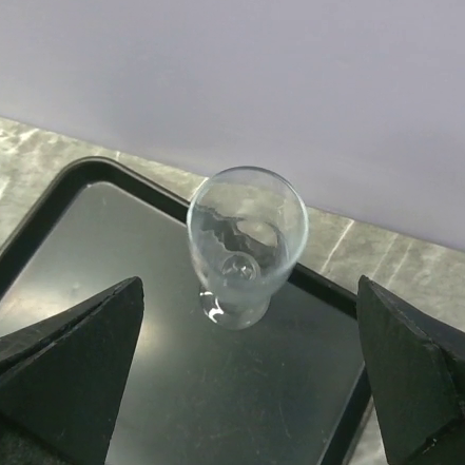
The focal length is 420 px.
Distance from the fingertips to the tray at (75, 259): 0.28 meters.
